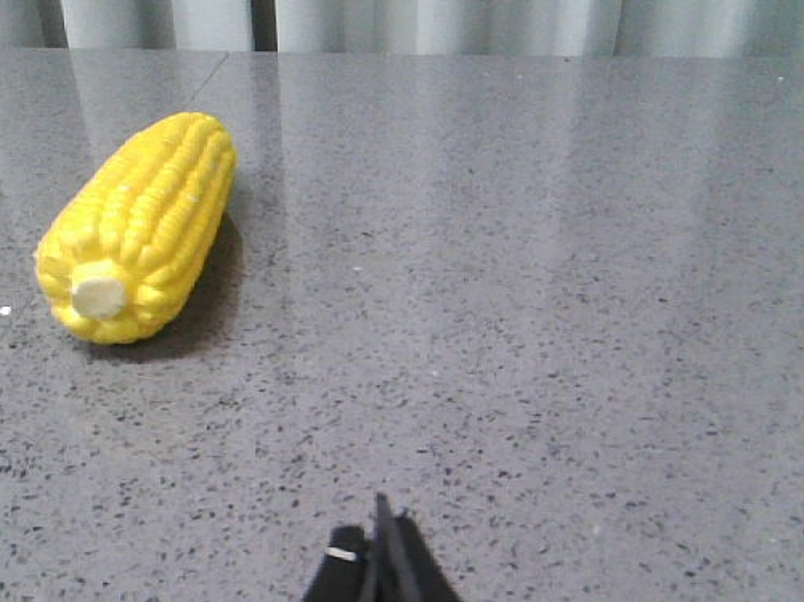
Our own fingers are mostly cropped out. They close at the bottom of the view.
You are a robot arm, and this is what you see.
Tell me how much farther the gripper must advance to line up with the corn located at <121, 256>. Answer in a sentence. Looking down the gripper's axis, the fingertips are behind the corn located at <121, 256> by 0.140 metres.
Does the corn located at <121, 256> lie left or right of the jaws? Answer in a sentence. With respect to the fingers, the corn located at <121, 256> is located on the left.
